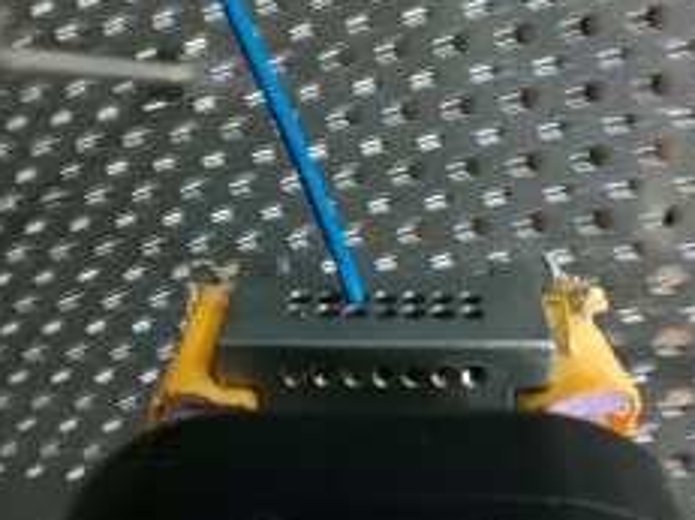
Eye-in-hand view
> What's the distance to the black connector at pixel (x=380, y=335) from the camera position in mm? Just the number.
112
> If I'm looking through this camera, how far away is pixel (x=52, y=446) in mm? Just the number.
372
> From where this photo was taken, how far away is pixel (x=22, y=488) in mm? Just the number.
377
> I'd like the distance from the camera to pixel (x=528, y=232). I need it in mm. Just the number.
299
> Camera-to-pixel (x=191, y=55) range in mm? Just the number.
328
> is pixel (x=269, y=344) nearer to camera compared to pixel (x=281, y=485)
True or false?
False.
